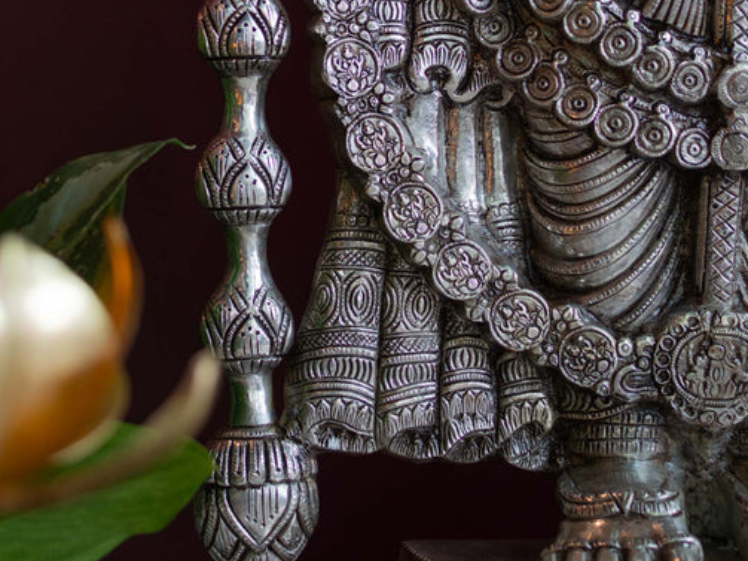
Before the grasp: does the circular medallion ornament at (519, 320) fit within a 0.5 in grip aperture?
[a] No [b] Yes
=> a
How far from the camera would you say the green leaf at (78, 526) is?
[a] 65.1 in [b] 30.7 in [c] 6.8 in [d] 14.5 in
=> b
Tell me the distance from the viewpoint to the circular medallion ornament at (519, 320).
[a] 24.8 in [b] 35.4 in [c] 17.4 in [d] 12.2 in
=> b
